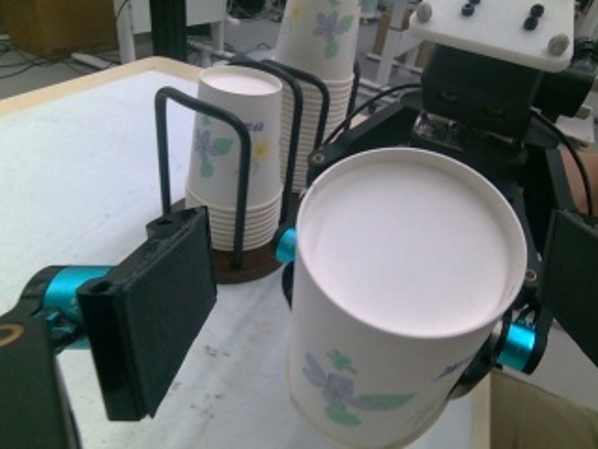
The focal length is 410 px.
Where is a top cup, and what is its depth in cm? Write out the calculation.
Pixel: (318, 28)
Edges: (279, 34), (355, 41)
Apparent size = √((355 - 279)² + (41 - 34)²) = 76 px
True size ≈ 6.0 cm
Distance = focal length · true size / apparent size = 410 · 6.0 / 76 = 32.4 cm
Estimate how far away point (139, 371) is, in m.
0.073
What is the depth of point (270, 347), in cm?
26.1
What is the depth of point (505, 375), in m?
0.385
